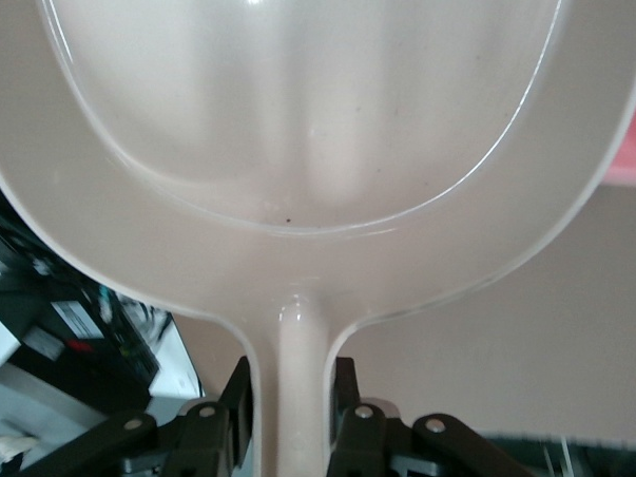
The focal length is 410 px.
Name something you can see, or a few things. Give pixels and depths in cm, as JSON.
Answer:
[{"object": "bin", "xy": [634, 141], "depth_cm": 30.9}, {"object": "dustpan", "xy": [297, 110], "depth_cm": 17.4}]

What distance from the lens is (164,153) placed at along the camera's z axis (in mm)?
177

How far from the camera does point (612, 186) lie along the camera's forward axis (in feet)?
1.33

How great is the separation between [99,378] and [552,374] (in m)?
0.70

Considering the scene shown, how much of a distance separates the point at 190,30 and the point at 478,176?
0.432 ft

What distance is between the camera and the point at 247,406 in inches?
5.33

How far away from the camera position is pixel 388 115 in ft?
0.57

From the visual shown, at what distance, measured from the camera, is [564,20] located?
0.15 meters

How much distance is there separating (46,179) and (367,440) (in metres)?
0.14

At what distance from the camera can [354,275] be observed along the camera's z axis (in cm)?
16.5

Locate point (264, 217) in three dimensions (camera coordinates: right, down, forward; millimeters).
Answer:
(-24, -9, 183)

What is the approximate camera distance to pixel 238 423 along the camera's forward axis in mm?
127

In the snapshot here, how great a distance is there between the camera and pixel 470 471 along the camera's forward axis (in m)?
0.09

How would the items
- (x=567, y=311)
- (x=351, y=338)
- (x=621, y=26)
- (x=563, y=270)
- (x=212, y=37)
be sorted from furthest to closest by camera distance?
1. (x=351, y=338)
2. (x=567, y=311)
3. (x=563, y=270)
4. (x=212, y=37)
5. (x=621, y=26)

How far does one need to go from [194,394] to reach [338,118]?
2.403 ft

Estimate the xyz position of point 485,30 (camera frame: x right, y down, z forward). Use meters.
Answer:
(0.065, -0.081, 0.157)

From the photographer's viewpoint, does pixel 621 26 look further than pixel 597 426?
No

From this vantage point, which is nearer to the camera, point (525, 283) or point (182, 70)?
point (182, 70)
